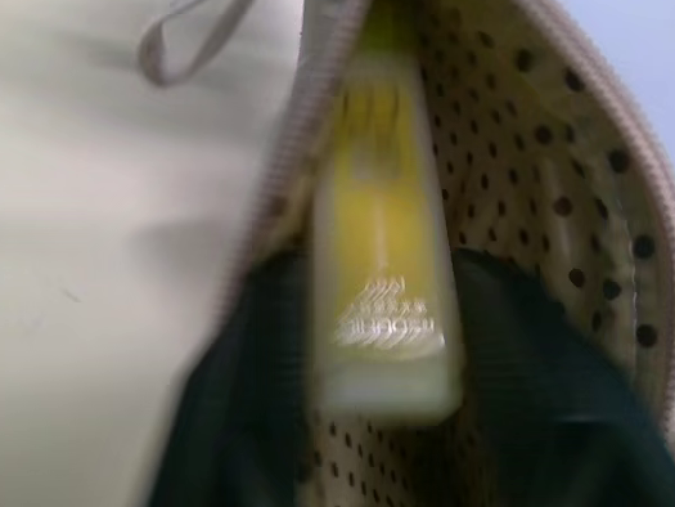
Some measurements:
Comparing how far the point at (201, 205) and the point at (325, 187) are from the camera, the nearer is the point at (325, 187).
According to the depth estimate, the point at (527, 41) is 7.9 centimeters from the camera.
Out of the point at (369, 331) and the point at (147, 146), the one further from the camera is the point at (147, 146).
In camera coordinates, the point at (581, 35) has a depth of 7.7 centimeters.
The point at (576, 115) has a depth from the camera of 8.2 centimeters.
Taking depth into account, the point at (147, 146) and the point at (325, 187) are 11.0 centimeters apart.
